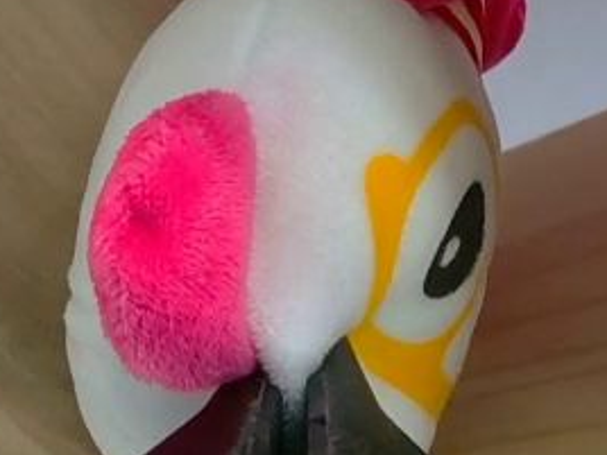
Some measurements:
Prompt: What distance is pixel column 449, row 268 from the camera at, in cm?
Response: 14.5 centimeters

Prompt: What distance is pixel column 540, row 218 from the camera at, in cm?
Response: 25.9 centimeters

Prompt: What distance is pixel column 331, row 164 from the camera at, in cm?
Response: 12.7 centimeters

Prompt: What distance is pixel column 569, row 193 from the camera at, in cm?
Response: 25.9 centimeters

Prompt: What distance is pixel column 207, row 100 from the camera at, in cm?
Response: 12.7 centimeters

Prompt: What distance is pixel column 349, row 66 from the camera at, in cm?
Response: 13.1 centimeters

